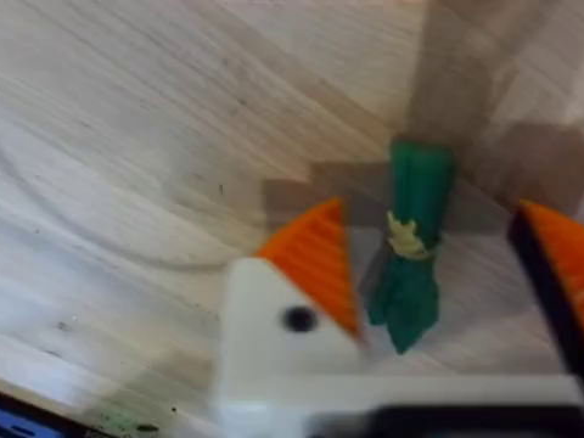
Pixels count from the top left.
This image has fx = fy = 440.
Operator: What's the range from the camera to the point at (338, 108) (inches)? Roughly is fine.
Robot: Its depth is about 7 inches.
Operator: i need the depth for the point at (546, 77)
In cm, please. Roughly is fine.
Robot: About 17 centimetres from the camera.
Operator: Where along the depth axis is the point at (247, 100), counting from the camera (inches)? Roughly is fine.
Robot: About 7 inches.
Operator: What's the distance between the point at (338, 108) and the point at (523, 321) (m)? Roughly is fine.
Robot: Approximately 0.14 metres.
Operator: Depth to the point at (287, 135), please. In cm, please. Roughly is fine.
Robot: Maybe 19 centimetres.
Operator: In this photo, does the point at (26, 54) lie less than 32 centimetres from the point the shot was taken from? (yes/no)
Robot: yes
